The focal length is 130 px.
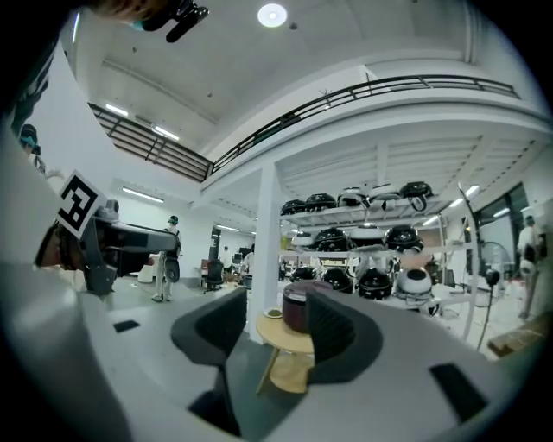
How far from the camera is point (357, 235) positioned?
1.008 meters

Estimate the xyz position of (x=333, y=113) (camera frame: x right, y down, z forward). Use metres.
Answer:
(0.657, -1.283, 1.193)

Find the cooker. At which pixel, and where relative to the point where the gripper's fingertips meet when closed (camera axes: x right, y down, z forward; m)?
(295, 310), offset (0.090, 0.348, 0.426)

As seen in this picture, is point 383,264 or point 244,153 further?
point 244,153

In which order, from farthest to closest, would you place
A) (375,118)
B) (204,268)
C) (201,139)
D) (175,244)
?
1. (201,139)
2. (204,268)
3. (375,118)
4. (175,244)

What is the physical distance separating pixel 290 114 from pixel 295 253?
250.0cm

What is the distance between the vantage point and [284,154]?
1.624m

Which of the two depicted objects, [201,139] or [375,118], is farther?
[201,139]

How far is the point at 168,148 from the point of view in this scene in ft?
8.437

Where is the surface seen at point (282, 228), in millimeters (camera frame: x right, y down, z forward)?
(65, 67, 1626)

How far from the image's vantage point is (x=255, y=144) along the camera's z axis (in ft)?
8.262

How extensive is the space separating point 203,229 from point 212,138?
3.558m

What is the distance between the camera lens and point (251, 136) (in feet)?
8.687

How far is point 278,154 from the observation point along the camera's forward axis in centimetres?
170.1

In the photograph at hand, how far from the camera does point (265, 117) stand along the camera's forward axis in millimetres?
3248

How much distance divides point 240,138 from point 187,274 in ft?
16.526

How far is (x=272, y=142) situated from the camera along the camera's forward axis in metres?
1.703

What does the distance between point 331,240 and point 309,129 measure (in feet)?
4.515
